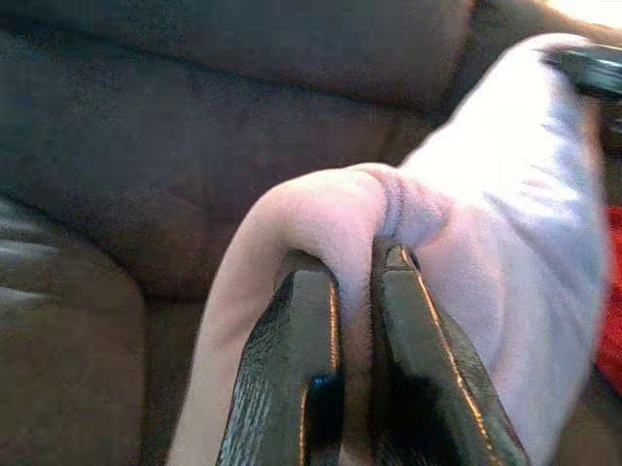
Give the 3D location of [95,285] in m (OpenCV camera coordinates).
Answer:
(-0.260, 0.065, 0.458)

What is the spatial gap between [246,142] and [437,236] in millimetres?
432

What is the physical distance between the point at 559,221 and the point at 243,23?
0.40m

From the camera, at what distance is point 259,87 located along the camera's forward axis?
50.5 cm

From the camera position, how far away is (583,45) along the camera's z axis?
0.26 m

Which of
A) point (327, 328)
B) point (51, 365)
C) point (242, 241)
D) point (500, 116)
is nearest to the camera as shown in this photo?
point (327, 328)

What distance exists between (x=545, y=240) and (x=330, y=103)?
428 millimetres

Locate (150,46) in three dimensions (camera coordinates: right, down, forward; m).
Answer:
(-0.186, -0.208, 0.434)

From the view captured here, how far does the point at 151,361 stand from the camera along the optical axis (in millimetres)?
478

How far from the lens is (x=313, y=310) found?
0.216 feet

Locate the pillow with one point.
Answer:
[504, 233]

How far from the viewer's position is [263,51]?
471 millimetres

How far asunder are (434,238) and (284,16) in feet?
1.40

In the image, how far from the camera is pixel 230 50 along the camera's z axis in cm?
46.0

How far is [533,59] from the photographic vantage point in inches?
10.69

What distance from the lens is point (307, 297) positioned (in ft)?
0.23

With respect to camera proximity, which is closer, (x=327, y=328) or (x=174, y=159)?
(x=327, y=328)

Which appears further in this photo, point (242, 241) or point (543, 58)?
point (543, 58)
